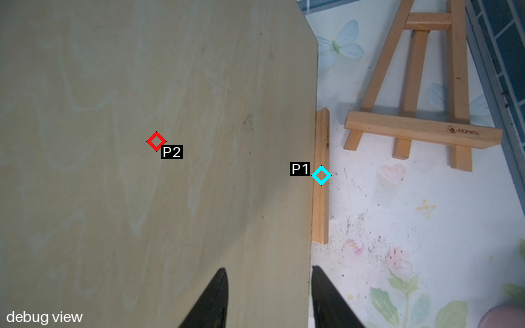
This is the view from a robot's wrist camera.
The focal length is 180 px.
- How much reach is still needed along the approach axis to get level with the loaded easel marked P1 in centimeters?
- Around 18.4 centimetres
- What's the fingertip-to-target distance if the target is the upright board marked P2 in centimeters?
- Around 9.6 centimetres
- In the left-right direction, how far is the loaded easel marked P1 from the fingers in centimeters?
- 8.3 centimetres right
